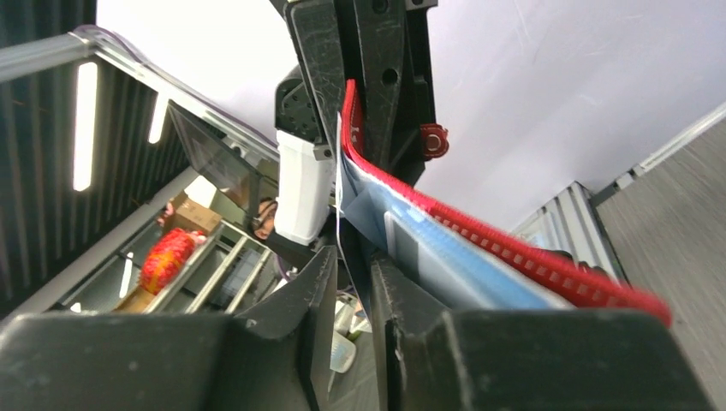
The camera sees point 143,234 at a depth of 4.1 metres.
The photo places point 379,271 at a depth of 0.1 metres.
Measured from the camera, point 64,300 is 3.5 metres away.
